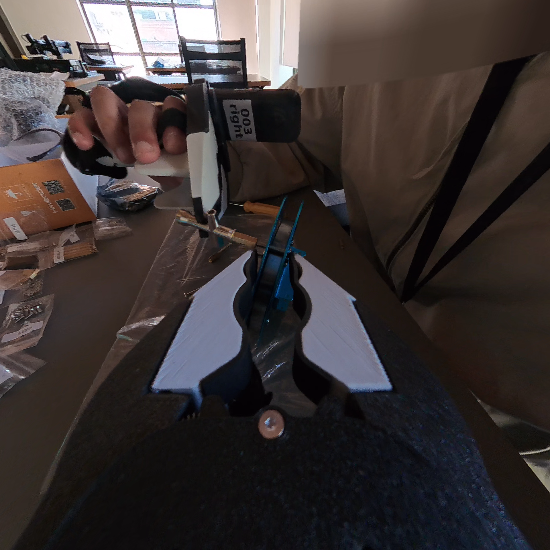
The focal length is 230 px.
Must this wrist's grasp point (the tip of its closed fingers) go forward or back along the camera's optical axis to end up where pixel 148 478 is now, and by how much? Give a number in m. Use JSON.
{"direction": "back", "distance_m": 0.109}

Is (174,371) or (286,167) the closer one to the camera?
(174,371)

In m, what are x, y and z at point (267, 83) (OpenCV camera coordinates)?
(-0.064, -1.569, 1.888)

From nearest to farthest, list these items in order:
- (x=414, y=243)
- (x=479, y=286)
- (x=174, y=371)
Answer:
(x=174, y=371) → (x=479, y=286) → (x=414, y=243)

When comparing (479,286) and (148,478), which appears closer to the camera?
(148,478)

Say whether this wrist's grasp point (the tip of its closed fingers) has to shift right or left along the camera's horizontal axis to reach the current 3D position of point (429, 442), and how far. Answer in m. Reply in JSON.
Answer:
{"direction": "right", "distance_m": 0.035}

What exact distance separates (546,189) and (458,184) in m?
0.055

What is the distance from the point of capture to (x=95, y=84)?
2030 millimetres

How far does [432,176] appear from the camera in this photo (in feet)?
0.760

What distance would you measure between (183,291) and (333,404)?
0.223 m

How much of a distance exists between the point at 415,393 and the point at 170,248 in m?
0.305

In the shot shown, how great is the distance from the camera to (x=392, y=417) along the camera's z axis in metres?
0.057

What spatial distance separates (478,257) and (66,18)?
690.2cm

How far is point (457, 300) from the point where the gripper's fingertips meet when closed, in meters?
0.201

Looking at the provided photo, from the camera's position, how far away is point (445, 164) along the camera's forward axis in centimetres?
21.8

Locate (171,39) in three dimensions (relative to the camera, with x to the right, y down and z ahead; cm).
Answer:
(-197.7, -448.0, 439.3)

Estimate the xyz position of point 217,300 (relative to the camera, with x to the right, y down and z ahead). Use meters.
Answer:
(-0.023, 0.010, 0.094)

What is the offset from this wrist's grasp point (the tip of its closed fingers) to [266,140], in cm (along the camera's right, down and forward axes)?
(-0.9, -13.2, 9.9)

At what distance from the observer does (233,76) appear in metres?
1.760

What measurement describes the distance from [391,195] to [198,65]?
211.0 centimetres

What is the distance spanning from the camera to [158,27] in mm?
4294

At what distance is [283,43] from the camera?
4.052 meters

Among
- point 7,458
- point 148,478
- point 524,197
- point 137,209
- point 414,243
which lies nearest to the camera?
point 148,478

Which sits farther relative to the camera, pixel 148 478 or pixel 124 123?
pixel 124 123

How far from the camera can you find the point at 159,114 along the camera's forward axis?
180 mm

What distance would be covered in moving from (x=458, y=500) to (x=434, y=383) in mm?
28

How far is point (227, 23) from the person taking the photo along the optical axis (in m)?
4.292
